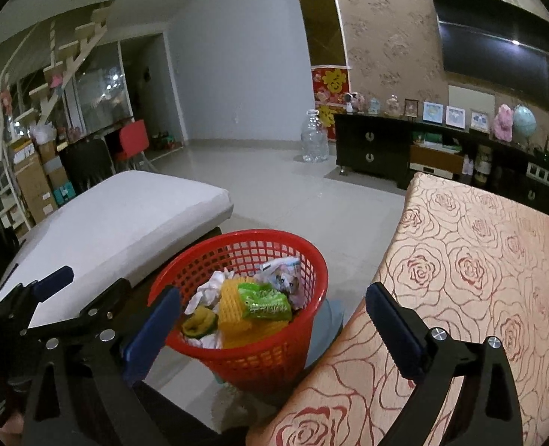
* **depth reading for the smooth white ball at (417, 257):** can't see any smooth white ball
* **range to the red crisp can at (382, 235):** no red crisp can visible
* **distance from the printed white wrapper at (283, 272) to the surface at (307, 193):** 1.18 metres
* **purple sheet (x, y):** can't see any purple sheet
* **closer to viewer the surface at (287, 94) vs the shiny green snack packet at (263, 302):** the shiny green snack packet at (263, 302)
